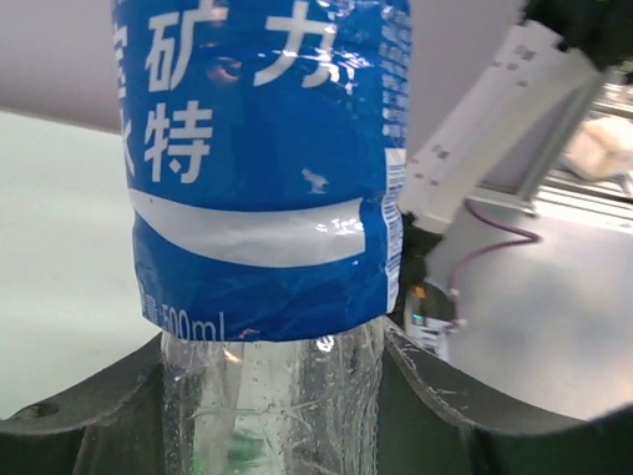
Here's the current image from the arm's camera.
What's the range from the camera to the spot at pixel <388, 353>?
(1) 4.2 inches
(2) 2.4 inches
Answer: 1
camera-to-spot at pixel <157, 64> minus camera-to-spot at pixel <92, 450>?
(1) 0.9 inches
(2) 0.4 inches
Answer: 1
So how far away from us is the spot at pixel <416, 79> in this picture?
(1) 29.0 inches
(2) 48.3 inches
Answer: 1
How far does the spot at pixel <31, 289> lie from the point of view of this shot?
(1) 20.4 inches
(2) 36.6 inches
Answer: 1
Any idea how far the spot at pixel <416, 79> is from the spot at pixel <157, 64>?
(1) 40.8 inches
(2) 59.4 inches
(3) 28.0 inches
(4) 19.3 inches
Answer: 3
Are the camera and the spot at pixel <211, 363> less than 1.9 inches apart?
(1) No
(2) Yes
Answer: 1
